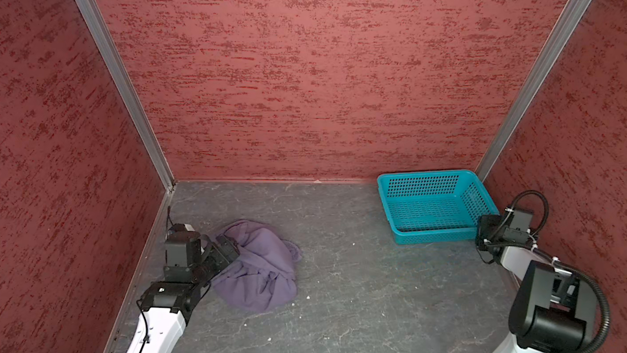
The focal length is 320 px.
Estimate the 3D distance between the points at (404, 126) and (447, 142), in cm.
18.4
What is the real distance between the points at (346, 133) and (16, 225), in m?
0.887
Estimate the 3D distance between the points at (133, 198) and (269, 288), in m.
0.539
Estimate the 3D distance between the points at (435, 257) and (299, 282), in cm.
44.8
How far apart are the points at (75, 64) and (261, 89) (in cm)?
46.4
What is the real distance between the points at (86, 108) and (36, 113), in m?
0.170
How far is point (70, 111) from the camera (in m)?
0.758
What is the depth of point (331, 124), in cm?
106.1
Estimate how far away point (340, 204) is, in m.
1.174
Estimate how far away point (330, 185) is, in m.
1.236
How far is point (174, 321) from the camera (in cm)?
51.7
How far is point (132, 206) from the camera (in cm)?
103.2
